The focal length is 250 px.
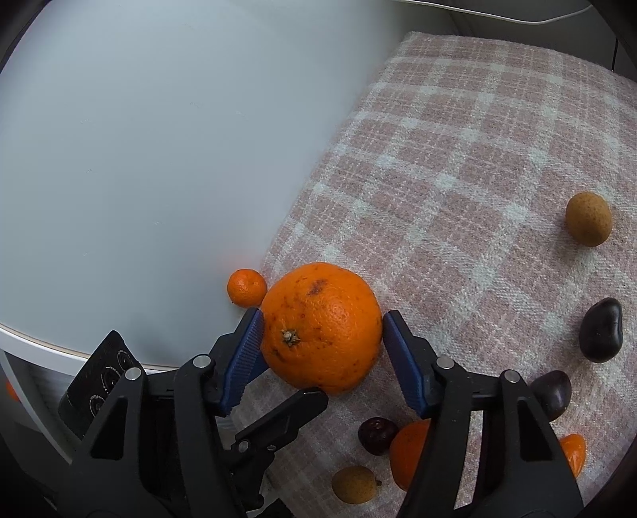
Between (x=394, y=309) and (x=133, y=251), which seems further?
(x=133, y=251)

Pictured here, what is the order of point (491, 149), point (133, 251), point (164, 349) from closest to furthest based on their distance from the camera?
point (491, 149), point (133, 251), point (164, 349)

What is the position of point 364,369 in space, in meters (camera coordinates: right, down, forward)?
(0.021, 0.057, 0.107)

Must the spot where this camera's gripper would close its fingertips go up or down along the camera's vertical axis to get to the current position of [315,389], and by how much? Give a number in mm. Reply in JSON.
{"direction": "down", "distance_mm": 29}

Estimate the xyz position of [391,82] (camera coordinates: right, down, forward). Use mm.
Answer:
(64, -153, 176)

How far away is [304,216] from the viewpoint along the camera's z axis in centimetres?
21.0

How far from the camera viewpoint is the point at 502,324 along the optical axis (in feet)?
0.292

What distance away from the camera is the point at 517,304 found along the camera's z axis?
0.086 metres

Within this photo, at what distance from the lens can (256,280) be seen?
0.216 metres

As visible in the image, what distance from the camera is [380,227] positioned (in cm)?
15.5

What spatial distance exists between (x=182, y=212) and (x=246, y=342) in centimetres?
13.4

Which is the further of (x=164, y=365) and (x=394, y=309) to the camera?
(x=164, y=365)

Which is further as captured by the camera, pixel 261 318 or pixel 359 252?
pixel 359 252

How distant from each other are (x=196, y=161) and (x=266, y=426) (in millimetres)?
181

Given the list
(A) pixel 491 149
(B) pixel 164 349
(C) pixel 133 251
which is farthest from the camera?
(B) pixel 164 349

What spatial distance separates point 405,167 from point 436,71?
101 millimetres

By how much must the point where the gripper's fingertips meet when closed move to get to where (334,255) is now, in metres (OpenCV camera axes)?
(0.009, -0.034, 0.045)

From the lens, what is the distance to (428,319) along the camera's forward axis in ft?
0.384

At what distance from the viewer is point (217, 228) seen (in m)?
0.198

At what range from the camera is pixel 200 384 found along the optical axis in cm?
6.2

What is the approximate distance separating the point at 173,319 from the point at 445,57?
0.356 metres

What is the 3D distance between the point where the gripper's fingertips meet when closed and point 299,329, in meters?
0.025

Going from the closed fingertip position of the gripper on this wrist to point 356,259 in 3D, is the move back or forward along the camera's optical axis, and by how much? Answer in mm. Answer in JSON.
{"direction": "forward", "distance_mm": 31}

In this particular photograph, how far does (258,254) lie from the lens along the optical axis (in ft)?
0.771

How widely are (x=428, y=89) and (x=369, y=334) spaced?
0.183m

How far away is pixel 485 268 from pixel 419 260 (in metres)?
0.039

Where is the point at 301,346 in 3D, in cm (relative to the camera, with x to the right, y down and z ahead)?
(-0.8, 4.2, 10.4)
